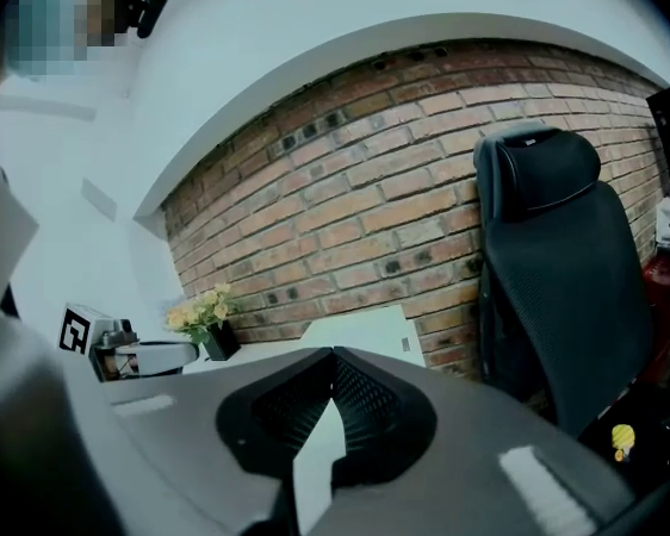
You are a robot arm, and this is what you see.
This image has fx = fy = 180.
How far would I have to move to get from pixel x=260, y=132 to pixel x=315, y=174 in a straight line in centimeters? Digits only. 24.1
How far does pixel x=260, y=132 lie from the point of view of this shot in centimeters? Digits only. 43.9
distance camera pixel x=373, y=282
Answer in centimeters. Digits only. 44.7
What is the distance between the camera and pixel x=315, y=150 in centimeters? Digits only. 41.5
I want to know how far pixel x=196, y=122 is from the camera. Answer in centimeters. Digits only. 32.6
